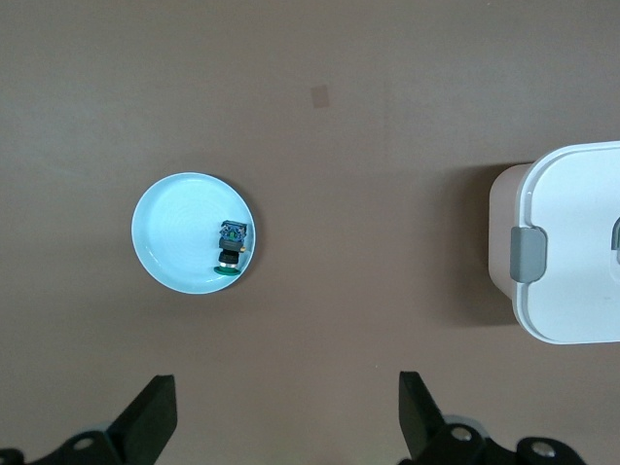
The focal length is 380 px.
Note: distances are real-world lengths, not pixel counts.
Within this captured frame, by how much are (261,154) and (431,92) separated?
0.264 meters

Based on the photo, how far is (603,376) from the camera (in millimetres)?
621

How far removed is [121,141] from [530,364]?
74.4cm

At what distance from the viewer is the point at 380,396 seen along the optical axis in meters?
0.633

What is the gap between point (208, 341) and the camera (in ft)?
2.032

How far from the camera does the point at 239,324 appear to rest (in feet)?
2.012

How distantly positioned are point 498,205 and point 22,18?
71.2 cm

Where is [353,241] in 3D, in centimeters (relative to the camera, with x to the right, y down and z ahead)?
(6.8, 1.5, 58.6)

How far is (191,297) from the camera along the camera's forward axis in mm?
606

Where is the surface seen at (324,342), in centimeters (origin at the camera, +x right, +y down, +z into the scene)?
(2.4, 18.2, 61.7)

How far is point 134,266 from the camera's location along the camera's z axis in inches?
23.54

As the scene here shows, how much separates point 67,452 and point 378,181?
51.7cm

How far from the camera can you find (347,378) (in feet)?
2.062

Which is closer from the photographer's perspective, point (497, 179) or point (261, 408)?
point (497, 179)

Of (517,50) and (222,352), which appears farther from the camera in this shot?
(222,352)

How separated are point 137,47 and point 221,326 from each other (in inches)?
17.20

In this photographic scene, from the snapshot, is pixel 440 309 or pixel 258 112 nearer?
pixel 258 112

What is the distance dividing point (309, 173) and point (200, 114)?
180 millimetres

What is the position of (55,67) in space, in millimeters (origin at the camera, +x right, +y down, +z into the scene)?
(-367, -238, 546)

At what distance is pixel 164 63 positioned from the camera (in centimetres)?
54.3

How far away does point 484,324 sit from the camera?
1.994 ft
